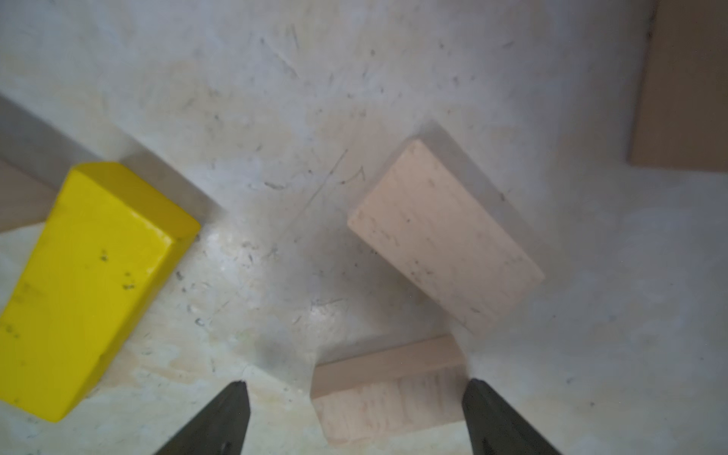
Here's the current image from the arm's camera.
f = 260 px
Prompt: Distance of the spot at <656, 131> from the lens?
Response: About 7.3 centimetres.

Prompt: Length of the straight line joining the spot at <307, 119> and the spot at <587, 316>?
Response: Roughly 12.7 centimetres in a straight line.

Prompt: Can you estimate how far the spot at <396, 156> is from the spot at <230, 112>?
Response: They're about 5.1 centimetres apart.

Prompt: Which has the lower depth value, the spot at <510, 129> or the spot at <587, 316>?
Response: Pretty sure it's the spot at <510, 129>.

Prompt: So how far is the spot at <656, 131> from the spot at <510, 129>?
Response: I'd say 3.8 centimetres.

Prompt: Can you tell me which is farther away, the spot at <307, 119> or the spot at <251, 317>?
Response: Probably the spot at <251, 317>.

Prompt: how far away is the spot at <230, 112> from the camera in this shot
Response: The spot at <230, 112> sits about 7.4 centimetres away.

